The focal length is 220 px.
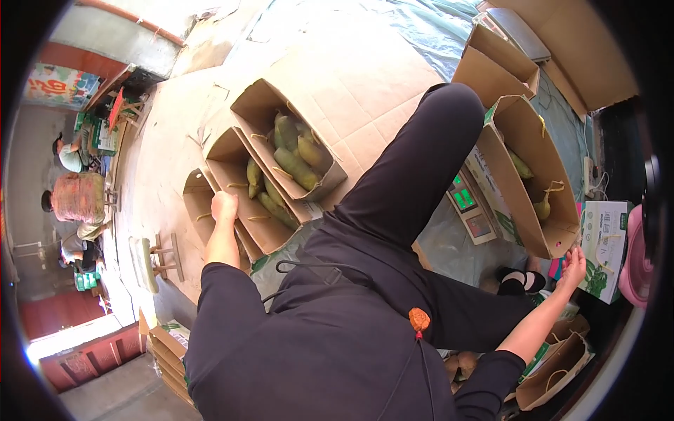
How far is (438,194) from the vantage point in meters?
0.338

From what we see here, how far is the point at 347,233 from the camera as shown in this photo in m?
0.368

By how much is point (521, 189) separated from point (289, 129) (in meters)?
0.627

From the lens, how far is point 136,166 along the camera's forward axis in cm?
116.9

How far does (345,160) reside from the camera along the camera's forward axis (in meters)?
0.719

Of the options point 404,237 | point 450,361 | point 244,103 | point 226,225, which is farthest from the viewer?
point 450,361

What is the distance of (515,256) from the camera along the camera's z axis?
1.897 ft

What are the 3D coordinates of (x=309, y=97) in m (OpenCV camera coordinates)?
(-0.084, -0.441, 0.767)

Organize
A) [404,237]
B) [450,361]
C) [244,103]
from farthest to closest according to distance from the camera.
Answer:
[450,361] > [244,103] > [404,237]

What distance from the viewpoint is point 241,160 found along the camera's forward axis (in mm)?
656

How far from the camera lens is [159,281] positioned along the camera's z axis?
1085 millimetres

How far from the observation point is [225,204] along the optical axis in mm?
483

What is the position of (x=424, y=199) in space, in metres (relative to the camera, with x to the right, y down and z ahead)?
(0.157, -0.016, 0.339)

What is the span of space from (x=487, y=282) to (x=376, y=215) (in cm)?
61.2

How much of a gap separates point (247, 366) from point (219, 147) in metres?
0.603

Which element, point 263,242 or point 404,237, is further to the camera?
point 263,242

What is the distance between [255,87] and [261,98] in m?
0.056

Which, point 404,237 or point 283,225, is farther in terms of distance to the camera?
point 283,225

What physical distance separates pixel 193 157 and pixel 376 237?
1.030 metres

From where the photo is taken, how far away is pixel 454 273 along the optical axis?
0.667 m

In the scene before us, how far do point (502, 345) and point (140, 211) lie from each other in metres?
1.987

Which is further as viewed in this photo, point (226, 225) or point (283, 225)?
point (283, 225)

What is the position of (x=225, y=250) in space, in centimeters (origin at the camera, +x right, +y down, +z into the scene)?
(-20.4, 7.9, 37.5)
